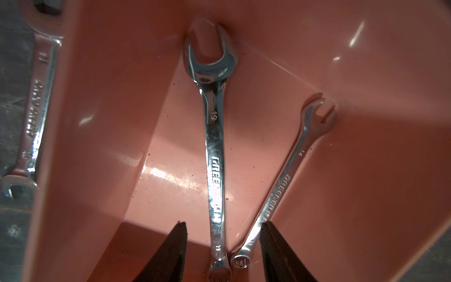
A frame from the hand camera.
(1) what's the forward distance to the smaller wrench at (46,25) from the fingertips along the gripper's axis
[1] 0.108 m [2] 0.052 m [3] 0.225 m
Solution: [2] 0.052 m
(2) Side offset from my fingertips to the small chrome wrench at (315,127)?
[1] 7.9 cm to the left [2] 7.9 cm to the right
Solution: [2] 7.9 cm to the right
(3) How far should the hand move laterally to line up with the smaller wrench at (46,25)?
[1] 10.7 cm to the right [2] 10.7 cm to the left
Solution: [2] 10.7 cm to the left
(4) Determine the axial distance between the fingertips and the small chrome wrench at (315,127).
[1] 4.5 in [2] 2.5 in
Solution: [2] 2.5 in
